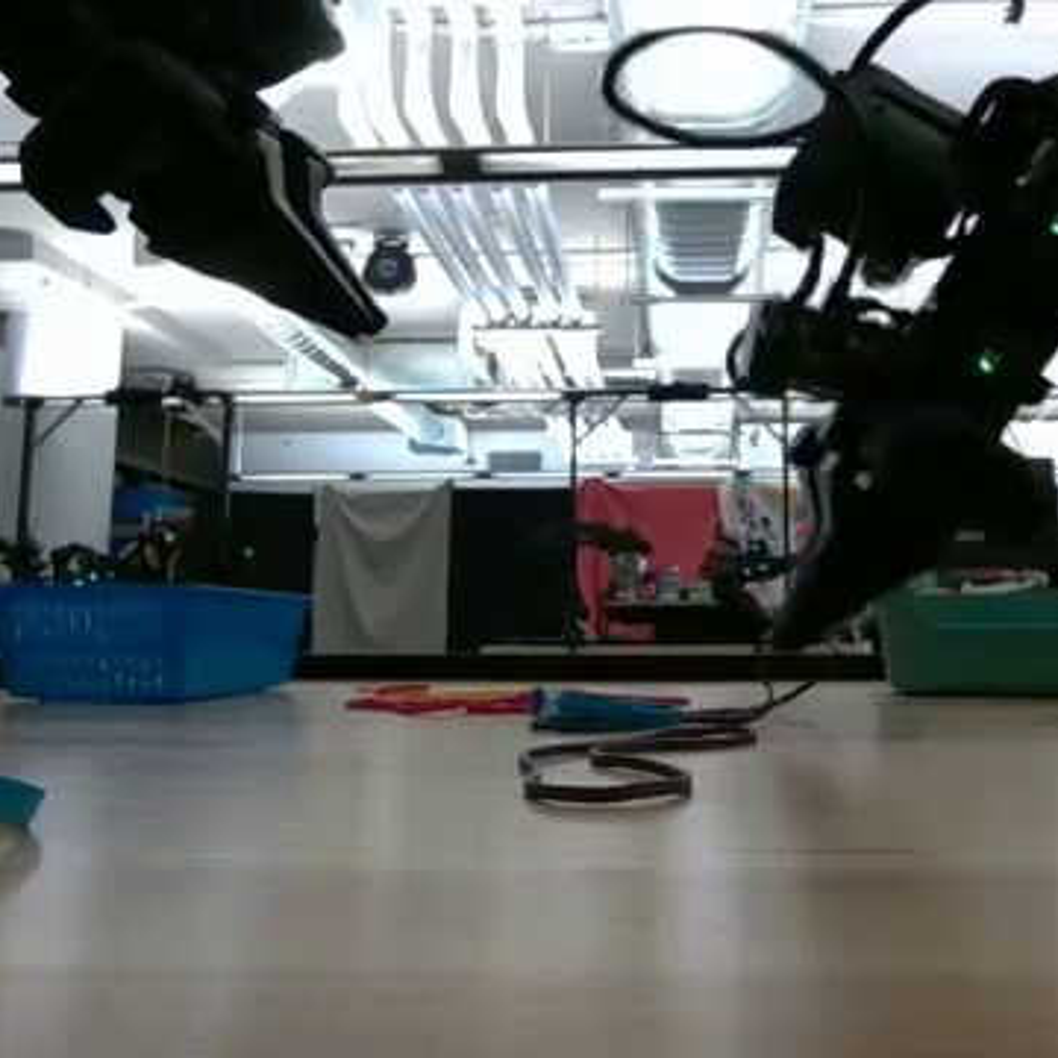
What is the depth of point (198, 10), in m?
0.348
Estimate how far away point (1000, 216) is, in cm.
37.7
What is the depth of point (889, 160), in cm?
37.6
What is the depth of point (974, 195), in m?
0.403
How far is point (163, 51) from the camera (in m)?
0.294
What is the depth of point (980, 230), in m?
0.383
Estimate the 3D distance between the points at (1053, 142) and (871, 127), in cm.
8.1
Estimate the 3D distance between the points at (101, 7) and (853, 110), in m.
0.282
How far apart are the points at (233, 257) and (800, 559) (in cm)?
25.2
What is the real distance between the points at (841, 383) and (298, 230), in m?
0.216
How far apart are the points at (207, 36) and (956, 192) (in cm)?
28.9
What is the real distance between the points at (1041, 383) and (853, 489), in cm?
8.8
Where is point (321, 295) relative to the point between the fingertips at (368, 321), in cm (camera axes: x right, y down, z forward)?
-1.2, -0.5, -2.3
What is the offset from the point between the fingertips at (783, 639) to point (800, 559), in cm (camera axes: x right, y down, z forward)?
0.8, -3.3, 0.2
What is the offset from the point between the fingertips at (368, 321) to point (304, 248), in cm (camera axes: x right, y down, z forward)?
-1.5, -2.1, -3.2
